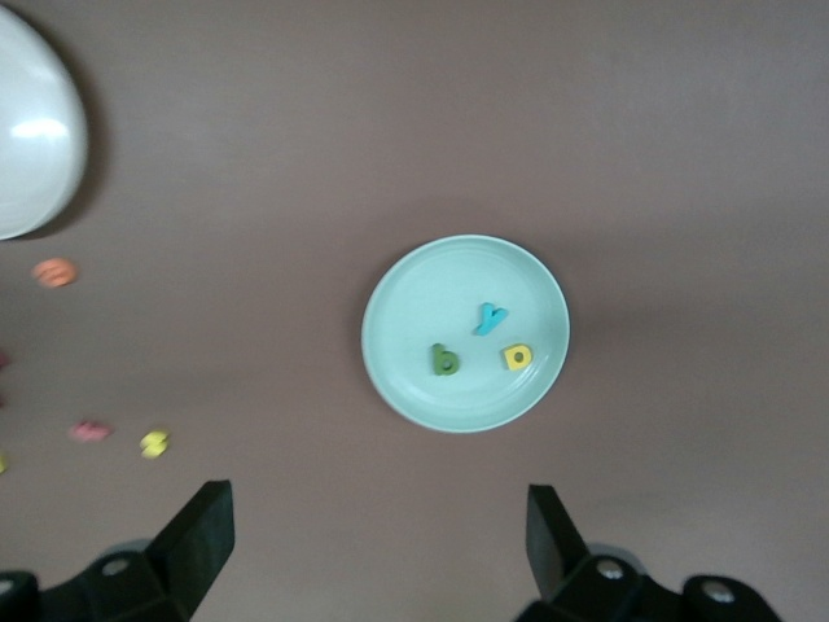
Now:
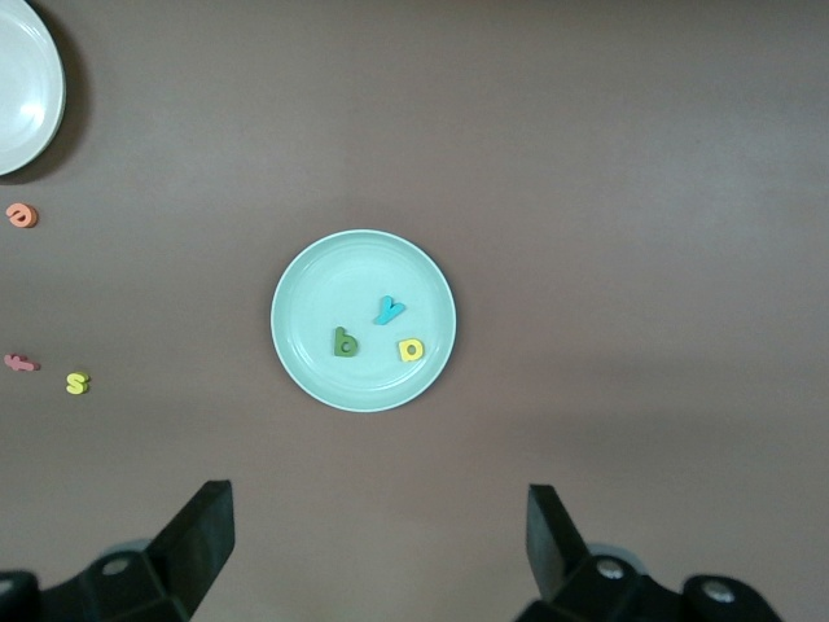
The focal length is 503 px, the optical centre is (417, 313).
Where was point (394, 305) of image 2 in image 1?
[495, 311]
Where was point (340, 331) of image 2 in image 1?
[437, 347]
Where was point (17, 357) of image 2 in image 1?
[86, 425]
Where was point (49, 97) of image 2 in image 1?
[64, 130]
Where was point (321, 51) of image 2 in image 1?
[378, 25]
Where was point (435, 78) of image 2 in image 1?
[517, 41]
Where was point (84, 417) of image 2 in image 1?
[168, 477]
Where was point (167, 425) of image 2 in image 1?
[260, 472]
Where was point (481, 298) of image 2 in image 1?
[589, 290]
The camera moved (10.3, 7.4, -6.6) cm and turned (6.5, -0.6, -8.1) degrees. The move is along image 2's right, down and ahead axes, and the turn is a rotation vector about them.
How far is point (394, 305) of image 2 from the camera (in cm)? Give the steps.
In image 1: (495, 311)
Lens distortion: small
Without the rotation = (495, 311) rotated by (-6.5, 0.6, 8.1) degrees = (496, 380)
Parallax in x = 496 - 394 = 102 px
Pixels from centre = 496 - 417 = 79 px
Depth = (focal length * move right - pixels from centre * move ahead) / parallax = (503 * 10.3 - 79 * (-6.6)) / 102 = (5180.9 - (-521.4)) / 102 = 5702.3 / 102 = 55.9 cm
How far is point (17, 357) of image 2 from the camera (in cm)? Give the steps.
In image 1: (86, 425)
Lens distortion: small
Without the rotation = (86, 425) rotated by (-6.5, 0.6, 8.1) degrees = (68, 436)
Parallax in y = 436 - 357 = 79 px
Pixels from centre = 436 - 313 = 123 px
Depth = (focal length * move down - pixels from centre * move ahead) / parallax = (503 * 7.4 - 123 * (-6.6)) / 79 = (3722.2 - (-811.8)) / 79 = 4534 / 79 = 57.4 cm
